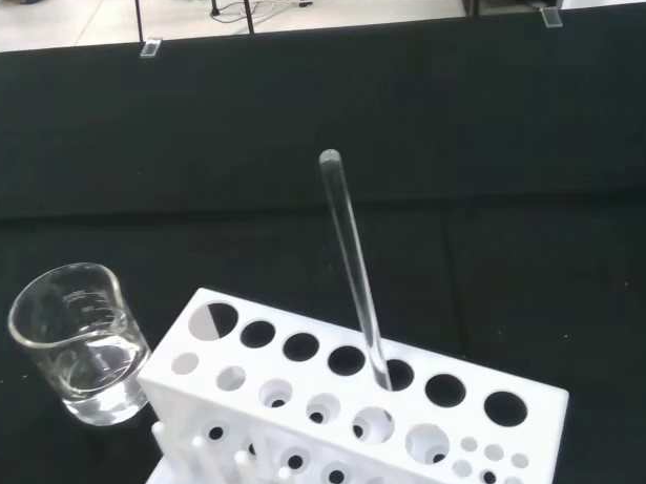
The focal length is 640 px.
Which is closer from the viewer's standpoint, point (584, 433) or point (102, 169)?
point (584, 433)

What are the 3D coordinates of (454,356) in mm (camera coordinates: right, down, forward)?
(94, 82, 459)

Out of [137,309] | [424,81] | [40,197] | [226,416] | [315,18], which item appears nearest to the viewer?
[226,416]

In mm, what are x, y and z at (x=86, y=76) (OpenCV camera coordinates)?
(-289, -203, 792)

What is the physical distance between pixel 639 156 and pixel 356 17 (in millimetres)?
2059

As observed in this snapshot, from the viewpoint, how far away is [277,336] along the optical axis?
37.7 centimetres

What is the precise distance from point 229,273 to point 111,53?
439mm

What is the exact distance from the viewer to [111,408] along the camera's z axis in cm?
43.7

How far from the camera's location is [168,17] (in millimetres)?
2610

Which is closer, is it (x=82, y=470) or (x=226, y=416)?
(x=226, y=416)

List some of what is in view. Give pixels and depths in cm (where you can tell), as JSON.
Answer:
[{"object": "glass rod", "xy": [352, 269]}, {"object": "clear beaker", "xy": [81, 341]}, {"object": "white test tube rack", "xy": [303, 409], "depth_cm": 34.2}]

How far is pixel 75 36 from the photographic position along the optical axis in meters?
2.59

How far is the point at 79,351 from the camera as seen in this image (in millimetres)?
393

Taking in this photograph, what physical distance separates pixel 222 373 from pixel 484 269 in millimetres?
243

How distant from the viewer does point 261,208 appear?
590 millimetres

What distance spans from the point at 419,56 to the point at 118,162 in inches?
14.18

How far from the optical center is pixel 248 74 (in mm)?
759

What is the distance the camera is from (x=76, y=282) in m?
0.43
